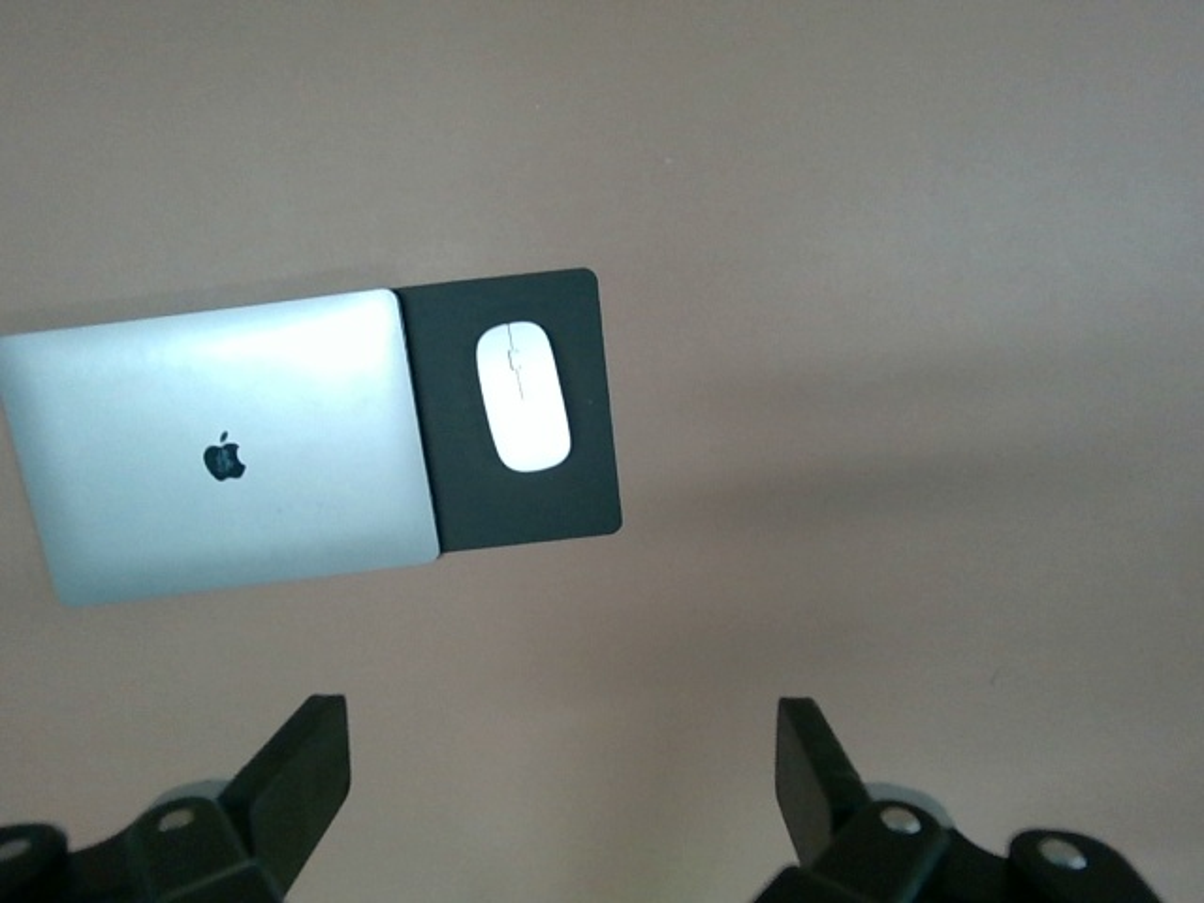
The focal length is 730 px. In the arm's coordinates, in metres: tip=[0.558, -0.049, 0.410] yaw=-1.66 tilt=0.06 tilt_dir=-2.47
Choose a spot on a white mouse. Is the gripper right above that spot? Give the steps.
White mouse: at (516, 365)
Where the gripper would land: (572, 468)
Offset right in the image ~ -0.039 m
Offset up in the image ~ 0.081 m
Image right, in the arm's axes = (cos(yaw), sin(yaw)) = (cos(-1.66), sin(-1.66)) = (-0.089, -0.996)
Image up, in the arm's axes = (-sin(yaw), cos(yaw)) = (0.996, -0.089)
Move = offset right * image right + offset up * image up = -0.039 * (-0.089, -0.996) + 0.081 * (0.996, -0.089) = (0.084, 0.032) m
New position = tip + move = (0.558, -0.049) + (0.084, 0.032) = (0.642, -0.017) m
Length of the move = sqrt(0.084**2 + 0.032**2) = 0.090 m
Lined up (within 0.02 m)? 0.090 >= 0.02, so no
